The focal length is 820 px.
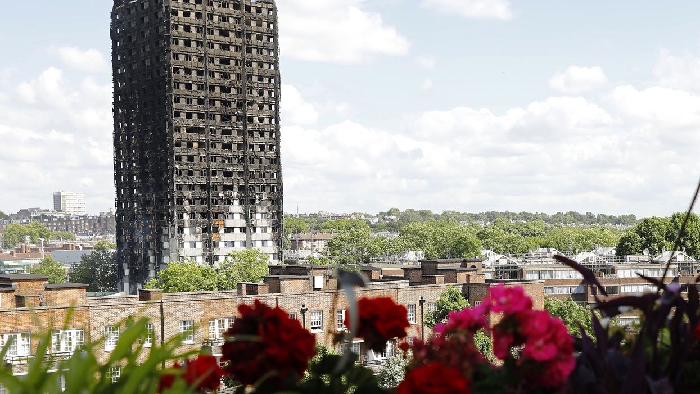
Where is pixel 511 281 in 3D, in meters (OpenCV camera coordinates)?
(13.71, 7.19, 69.50)

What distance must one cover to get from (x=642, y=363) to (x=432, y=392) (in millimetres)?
924

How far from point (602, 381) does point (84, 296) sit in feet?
169

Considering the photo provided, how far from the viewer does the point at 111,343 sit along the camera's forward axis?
46625mm

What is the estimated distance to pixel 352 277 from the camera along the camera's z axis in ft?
11.8

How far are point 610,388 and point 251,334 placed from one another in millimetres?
1627

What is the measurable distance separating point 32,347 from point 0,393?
1932 centimetres

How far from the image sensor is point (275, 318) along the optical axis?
12.0 ft

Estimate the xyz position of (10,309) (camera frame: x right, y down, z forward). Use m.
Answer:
(-17.97, 5.96, 43.50)

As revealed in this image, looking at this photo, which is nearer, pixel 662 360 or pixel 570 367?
pixel 570 367

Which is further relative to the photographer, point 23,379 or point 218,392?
point 218,392

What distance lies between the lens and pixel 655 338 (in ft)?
12.6

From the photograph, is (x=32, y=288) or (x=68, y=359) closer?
(x=68, y=359)

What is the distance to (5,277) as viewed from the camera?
179 ft

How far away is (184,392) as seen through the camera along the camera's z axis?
332 cm

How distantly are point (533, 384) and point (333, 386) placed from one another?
0.91 meters

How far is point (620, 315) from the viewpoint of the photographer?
15.3 ft

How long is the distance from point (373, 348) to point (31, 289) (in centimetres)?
5073

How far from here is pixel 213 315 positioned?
51781 millimetres

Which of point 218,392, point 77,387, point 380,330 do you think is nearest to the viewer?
point 77,387

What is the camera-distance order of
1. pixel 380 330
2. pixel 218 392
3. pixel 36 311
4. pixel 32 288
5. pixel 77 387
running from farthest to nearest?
pixel 32 288 > pixel 36 311 > pixel 218 392 > pixel 380 330 > pixel 77 387

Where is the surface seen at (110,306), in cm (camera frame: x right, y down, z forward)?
(-1357, 618, 4650)

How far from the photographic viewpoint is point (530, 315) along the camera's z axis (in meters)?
3.57
